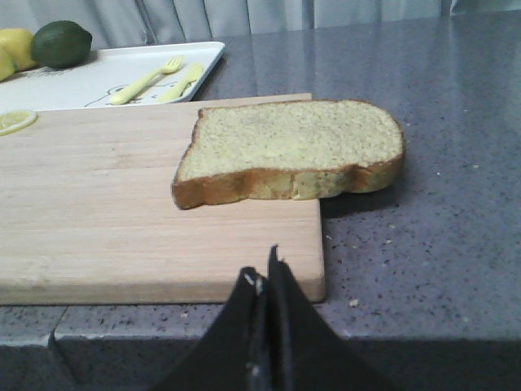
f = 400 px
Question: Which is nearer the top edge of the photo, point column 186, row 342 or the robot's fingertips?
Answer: the robot's fingertips

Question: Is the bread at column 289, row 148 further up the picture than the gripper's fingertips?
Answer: yes

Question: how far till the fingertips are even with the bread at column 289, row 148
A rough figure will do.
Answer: 0.15 m

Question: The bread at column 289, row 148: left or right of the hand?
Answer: right

